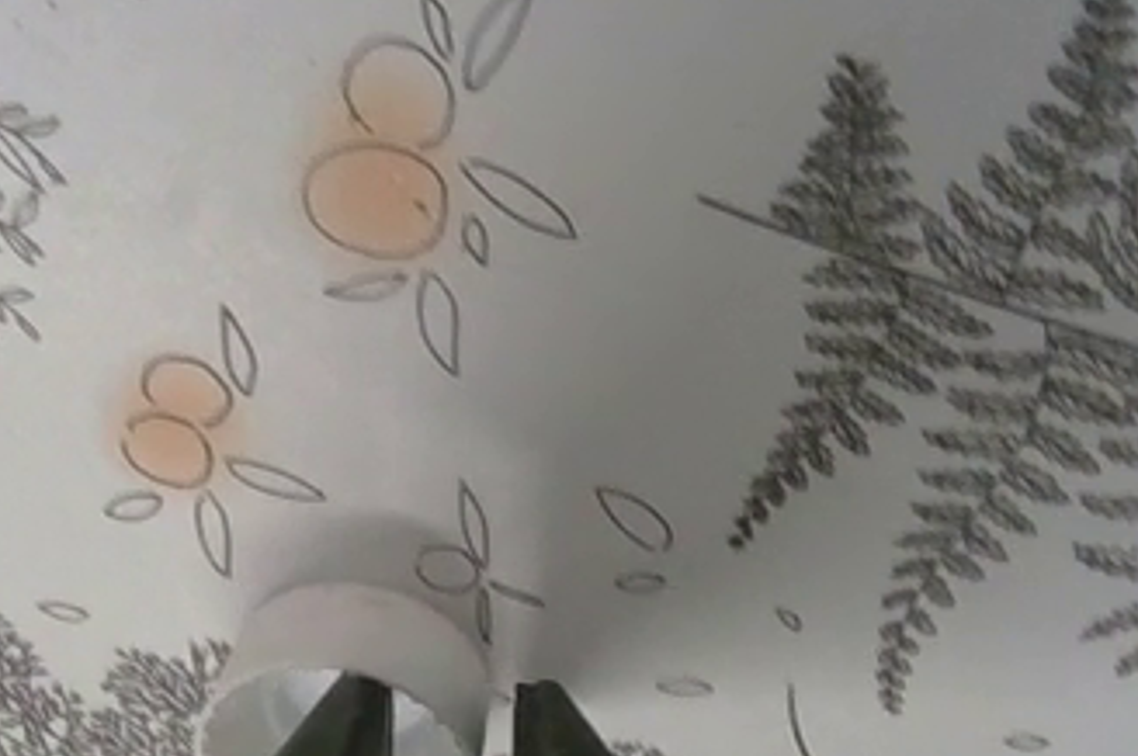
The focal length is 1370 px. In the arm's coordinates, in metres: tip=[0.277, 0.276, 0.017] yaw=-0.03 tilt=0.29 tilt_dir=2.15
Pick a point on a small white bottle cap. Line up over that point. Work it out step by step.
Small white bottle cap: pixel (327, 632)
Going straight down, the gripper lands at: (452, 700)
Gap right in the picture ≈ -0.013 m
Gap up in the picture ≈ 0.009 m
Picture right, in the arm's axes = (cos(yaw), sin(yaw)) = (cos(-0.03), sin(-0.03)) = (1.000, -0.030)
Picture up, in the arm's axes = (-sin(yaw), cos(yaw)) = (0.030, 1.000)
Move = gap right * picture right + gap up * picture up = -0.013 * (1.000, -0.030) + 0.009 * (0.030, 1.000) = (-0.013, 0.009) m
Target = tip + move = (0.277, 0.276) + (-0.013, 0.009) = (0.264, 0.285) m
Distance to move = sqrt((-0.013)^2 + 0.009^2) = 0.016 m
Lined up before the move (within 0.02 m)? 0.016 < 0.02, so yes
